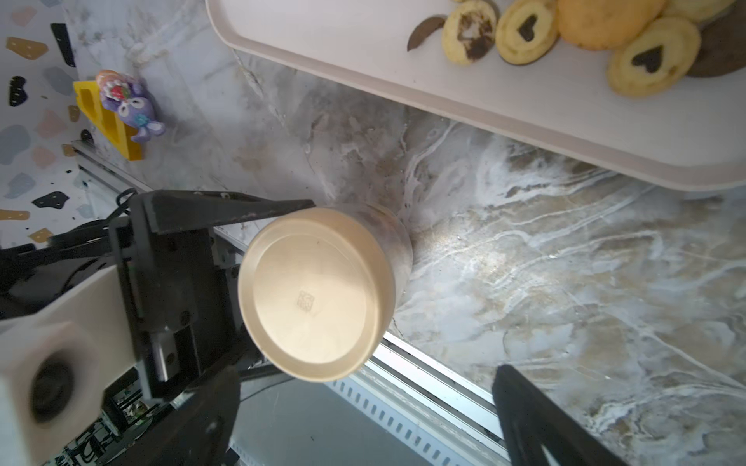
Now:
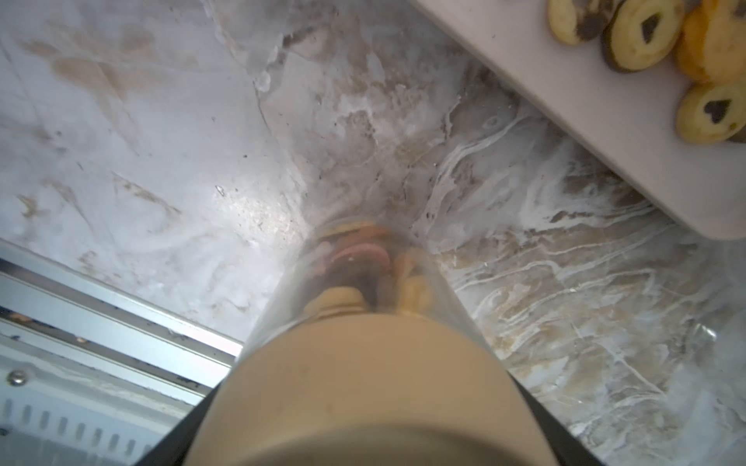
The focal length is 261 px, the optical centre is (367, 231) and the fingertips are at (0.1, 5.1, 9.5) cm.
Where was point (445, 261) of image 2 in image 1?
[426, 236]
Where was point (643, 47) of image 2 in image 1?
[524, 45]
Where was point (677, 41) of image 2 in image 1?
[557, 29]
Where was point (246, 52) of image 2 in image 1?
[298, 137]
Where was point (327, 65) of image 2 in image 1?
[331, 131]
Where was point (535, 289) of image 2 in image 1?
[511, 256]
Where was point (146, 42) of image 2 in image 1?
[265, 145]
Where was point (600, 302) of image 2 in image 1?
[592, 268]
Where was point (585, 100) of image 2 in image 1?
[500, 96]
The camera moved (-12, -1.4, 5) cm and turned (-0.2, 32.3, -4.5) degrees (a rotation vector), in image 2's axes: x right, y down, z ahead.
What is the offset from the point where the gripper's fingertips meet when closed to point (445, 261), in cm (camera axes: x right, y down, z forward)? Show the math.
In image 1: (426, 236)
Lens distortion: small
Corrected for the turn = (426, 236) rotated by (0.2, -32.3, 4.5) degrees = (274, 234)
Parallax in x = 274 - 445 = -171 px
Pixels from centre = 274 - 367 = -93 px
Depth = (focal length * move right - pixels from centre * move ahead) / parallax = (261 * (-12) - (-93) * 5) / (-171) = (-3132 - (-465)) / (-171) = -2667 / (-171) = 15.6 cm
Right of the camera = (x - centre x) * depth / focal length = (445 - 367) * 15.6 / 261 = 4.7 cm
Down from the camera = (y - centre y) * depth / focal length = (261 - 231) * 15.6 / 261 = 1.8 cm
Offset = (right, down, depth) - fingertips = (4.7, 1.8, 15.6) - (0.1, 5.1, 9.5) = (4.6, -3.3, 6.1) cm
Between the fingers? no
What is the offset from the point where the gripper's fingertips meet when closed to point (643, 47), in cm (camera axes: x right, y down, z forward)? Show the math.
In image 1: (524, 45)
Lens distortion: small
Corrected for the turn = (524, 45) rotated by (0.2, -32.3, 4.5) degrees = (373, 78)
Parallax in x = 373 - 643 = -270 px
Pixels from centre = 373 - 367 = 6 px
Depth = (focal length * move right - pixels from centre * move ahead) / parallax = (261 * (-12) - 6 * 5) / (-270) = (-3132 - 30) / (-270) = -3162 / (-270) = 11.7 cm
Right of the camera ~ 12.4 cm
Down from the camera ~ -7.7 cm
Offset = (right, down, depth) - fingertips = (12.4, -7.7, 11.7) - (0.1, 5.1, 9.5) = (12.3, -12.8, 2.2) cm
Between the fingers? no
